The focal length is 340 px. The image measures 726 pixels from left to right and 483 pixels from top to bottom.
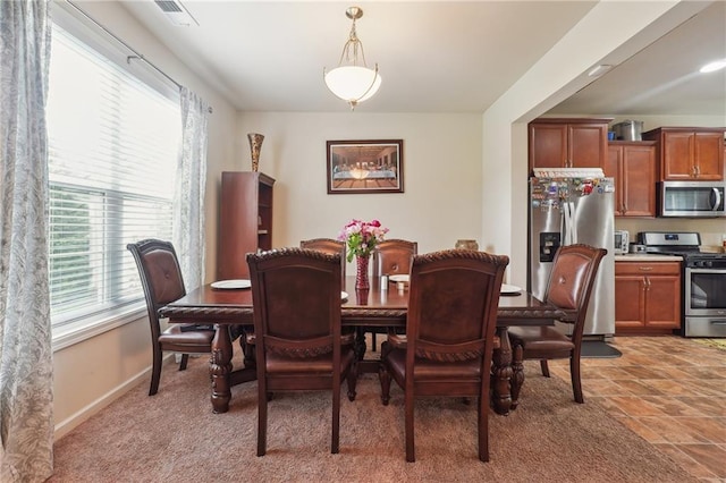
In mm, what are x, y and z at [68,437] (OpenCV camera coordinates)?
(-1596, 1061, 1832)

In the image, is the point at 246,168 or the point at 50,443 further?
the point at 246,168

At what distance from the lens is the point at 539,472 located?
5.13 feet

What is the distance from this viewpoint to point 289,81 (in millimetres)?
3342

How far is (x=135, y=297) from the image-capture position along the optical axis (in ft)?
8.36

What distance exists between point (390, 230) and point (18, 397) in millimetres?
3490

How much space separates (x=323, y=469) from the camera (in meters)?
1.58

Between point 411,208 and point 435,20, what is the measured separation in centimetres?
224

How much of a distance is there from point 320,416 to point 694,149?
495cm

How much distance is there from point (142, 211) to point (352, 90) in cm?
187

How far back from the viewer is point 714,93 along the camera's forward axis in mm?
3582

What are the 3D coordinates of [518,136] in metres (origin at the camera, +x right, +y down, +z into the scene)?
(1.63, -1.09, 3.52)

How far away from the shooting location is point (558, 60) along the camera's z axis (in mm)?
2686

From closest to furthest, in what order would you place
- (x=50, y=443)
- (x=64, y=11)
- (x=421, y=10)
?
(x=50, y=443)
(x=64, y=11)
(x=421, y=10)

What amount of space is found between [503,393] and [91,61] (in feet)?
10.6

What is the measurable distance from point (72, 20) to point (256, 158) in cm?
207

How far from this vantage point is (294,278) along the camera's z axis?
1540 millimetres

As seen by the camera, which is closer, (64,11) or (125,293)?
(64,11)

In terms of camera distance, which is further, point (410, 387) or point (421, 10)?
point (421, 10)

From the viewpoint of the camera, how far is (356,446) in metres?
1.75

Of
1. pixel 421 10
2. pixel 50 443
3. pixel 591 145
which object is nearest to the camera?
pixel 50 443

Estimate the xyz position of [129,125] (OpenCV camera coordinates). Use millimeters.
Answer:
(-1701, -848, 2465)

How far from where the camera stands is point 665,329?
3682 millimetres
